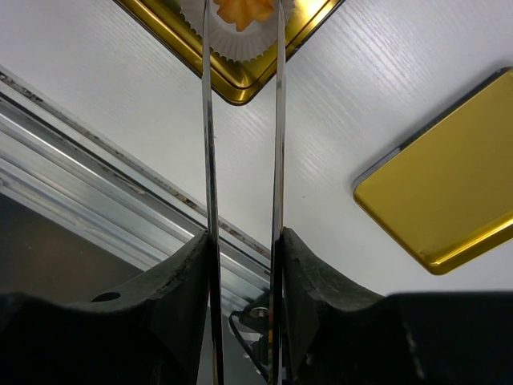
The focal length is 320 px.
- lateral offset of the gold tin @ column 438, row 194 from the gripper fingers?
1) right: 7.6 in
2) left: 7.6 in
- 1
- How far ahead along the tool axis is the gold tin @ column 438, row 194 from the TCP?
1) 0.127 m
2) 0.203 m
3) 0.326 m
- 1
